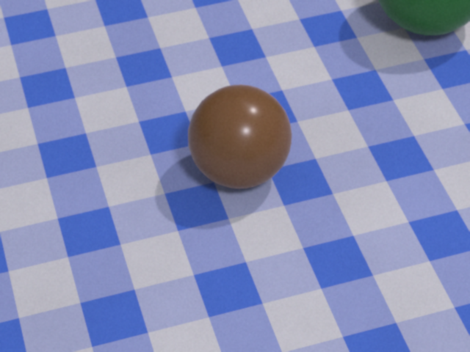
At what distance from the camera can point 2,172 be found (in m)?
0.472

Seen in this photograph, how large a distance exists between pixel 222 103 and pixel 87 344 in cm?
10.1

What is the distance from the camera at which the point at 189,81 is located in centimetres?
50.7

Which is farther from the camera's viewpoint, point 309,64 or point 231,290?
point 309,64

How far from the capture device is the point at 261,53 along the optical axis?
519 mm

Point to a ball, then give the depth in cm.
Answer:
(239,136), 43.5 cm

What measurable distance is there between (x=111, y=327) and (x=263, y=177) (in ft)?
0.265

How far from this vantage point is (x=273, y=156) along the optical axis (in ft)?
1.450

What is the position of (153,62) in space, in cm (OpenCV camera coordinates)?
(-3.5, -4.9, 51.5)

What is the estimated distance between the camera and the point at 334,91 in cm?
50.1

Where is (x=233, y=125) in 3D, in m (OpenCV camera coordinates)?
(0.000, -0.019, 0.436)

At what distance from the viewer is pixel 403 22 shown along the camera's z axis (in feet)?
1.664

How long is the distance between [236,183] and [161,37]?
0.108m

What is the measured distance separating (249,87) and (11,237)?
0.106m

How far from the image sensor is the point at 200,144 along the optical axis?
1.450 ft

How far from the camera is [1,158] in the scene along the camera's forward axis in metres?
0.477

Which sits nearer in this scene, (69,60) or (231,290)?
(231,290)
